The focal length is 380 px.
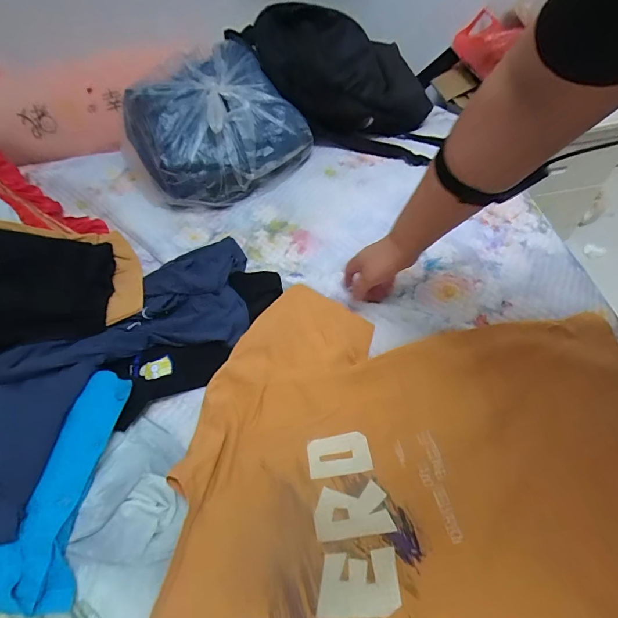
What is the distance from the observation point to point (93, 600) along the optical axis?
1.456 feet

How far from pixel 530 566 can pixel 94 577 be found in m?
0.532

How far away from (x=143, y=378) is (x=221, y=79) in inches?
27.71

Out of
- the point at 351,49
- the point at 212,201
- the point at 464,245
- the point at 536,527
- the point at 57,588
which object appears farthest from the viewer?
the point at 351,49

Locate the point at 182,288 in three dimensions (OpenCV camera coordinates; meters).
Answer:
(-0.230, -0.037, 0.689)

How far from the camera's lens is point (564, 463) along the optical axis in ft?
1.796

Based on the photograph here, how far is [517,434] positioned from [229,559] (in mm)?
434

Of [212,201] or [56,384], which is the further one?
[212,201]

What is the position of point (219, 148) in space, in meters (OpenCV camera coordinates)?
(-0.195, -0.350, 0.829)

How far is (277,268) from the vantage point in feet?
2.533

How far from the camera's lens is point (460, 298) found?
0.679 metres

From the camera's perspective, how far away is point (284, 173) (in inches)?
35.26

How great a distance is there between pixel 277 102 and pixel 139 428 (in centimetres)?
75.4

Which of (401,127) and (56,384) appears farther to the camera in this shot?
(401,127)

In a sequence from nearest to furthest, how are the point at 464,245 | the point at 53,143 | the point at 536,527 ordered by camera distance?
the point at 536,527, the point at 464,245, the point at 53,143

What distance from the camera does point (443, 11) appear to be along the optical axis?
47.47 inches

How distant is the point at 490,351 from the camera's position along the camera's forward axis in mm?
596

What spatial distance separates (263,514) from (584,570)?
40.3 centimetres

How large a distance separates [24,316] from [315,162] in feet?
2.292

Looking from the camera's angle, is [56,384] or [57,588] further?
[56,384]

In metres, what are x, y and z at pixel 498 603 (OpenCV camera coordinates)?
(0.218, 0.338, 0.435)

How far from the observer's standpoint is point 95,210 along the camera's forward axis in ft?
2.969

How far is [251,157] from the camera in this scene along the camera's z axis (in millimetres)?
843
